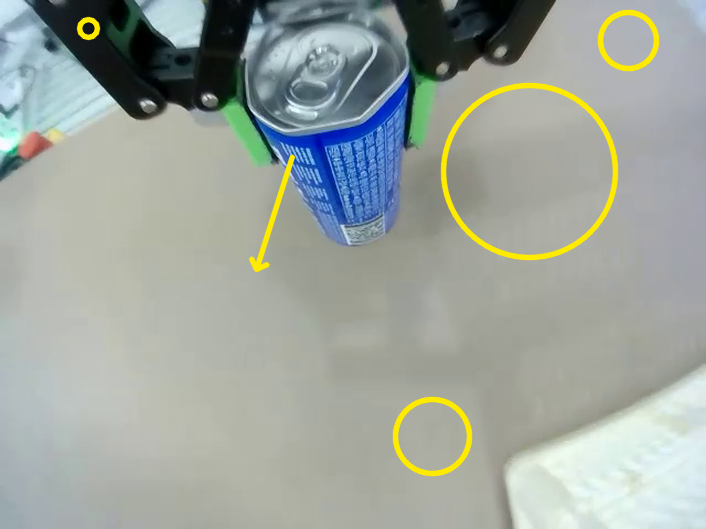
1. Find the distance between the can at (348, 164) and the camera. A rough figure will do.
12 cm
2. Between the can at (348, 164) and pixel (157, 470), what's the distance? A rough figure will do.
27 cm
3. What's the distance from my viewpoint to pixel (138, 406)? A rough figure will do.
26 cm
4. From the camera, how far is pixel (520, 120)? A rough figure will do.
27 cm
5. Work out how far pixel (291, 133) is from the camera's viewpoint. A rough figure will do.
10 cm
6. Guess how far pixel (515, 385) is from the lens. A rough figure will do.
24 cm
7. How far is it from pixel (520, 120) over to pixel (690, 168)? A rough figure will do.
16 cm
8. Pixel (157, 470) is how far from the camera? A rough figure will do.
25 cm
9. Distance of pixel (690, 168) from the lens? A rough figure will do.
24 cm
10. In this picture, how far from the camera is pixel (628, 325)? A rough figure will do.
23 cm
